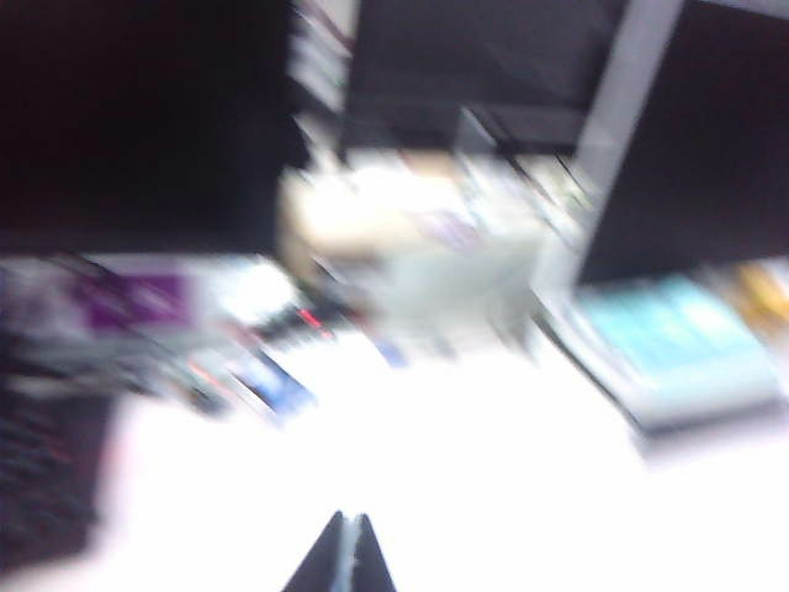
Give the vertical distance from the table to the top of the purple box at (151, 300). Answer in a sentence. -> Its top is 132 millimetres up.
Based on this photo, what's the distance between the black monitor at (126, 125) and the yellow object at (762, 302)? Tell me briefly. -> Approximately 844 millimetres.
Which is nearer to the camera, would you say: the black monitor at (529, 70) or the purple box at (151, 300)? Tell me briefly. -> Should be the purple box.
